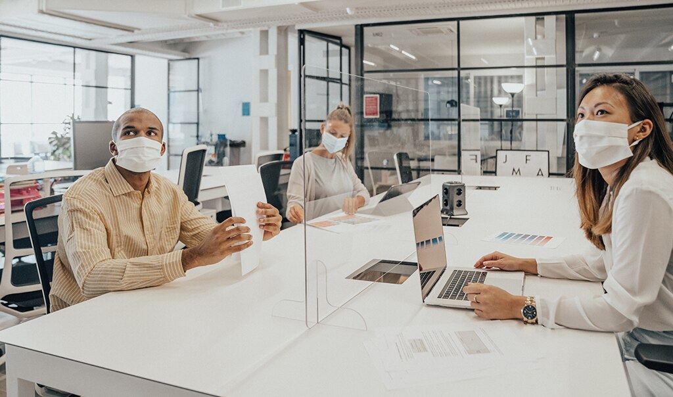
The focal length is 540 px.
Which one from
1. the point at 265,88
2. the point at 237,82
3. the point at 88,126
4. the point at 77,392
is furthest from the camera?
the point at 237,82

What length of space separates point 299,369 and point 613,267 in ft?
2.58

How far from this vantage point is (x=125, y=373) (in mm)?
1042

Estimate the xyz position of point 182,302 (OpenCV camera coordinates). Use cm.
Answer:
(-41, 28, 145)

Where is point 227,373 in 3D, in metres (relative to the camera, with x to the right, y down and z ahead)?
(-0.21, 0.33, 1.03)

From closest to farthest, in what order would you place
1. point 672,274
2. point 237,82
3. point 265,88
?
1. point 672,274
2. point 265,88
3. point 237,82

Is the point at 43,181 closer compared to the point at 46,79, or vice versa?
the point at 43,181

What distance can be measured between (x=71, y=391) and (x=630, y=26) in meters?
6.56

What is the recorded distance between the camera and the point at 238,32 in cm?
821

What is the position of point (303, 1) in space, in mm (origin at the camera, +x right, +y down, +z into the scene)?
(-358, -2120, 5848)

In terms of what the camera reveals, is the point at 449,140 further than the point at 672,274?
Yes

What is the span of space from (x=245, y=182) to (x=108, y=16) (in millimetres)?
6283

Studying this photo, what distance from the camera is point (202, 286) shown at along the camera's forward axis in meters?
1.58

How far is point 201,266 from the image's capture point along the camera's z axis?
171cm

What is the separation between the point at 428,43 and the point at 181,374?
255 inches

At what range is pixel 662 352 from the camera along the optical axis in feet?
3.69

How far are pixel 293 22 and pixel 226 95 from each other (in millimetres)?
3111

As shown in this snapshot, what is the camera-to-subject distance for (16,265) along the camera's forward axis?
2.54 meters

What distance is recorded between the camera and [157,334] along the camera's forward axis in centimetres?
122

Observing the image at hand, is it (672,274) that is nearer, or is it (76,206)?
(672,274)

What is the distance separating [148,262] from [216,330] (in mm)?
411

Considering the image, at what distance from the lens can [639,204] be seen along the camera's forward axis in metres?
1.25

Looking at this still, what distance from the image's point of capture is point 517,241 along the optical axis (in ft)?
7.21
